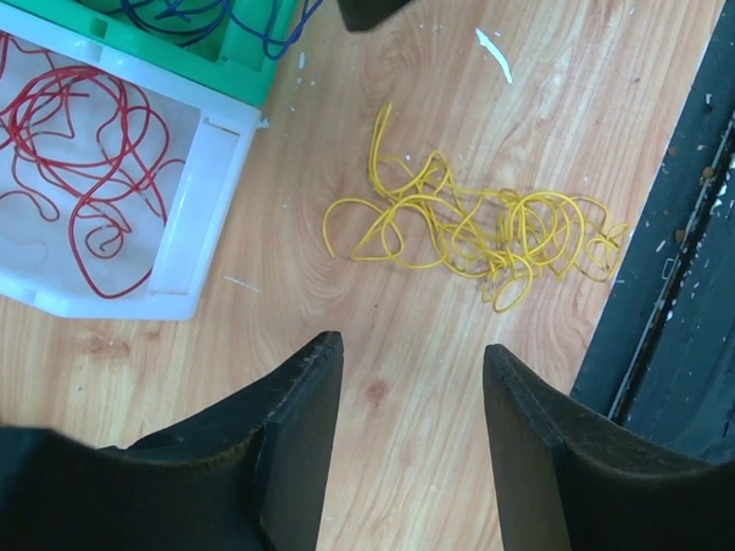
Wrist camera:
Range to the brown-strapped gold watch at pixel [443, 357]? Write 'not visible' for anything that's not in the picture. not visible
what's the real distance pixel [612, 63] to the white bin at pixel [199, 205]
Write 'not visible' for anything that's not in the picture. 23.5 centimetres
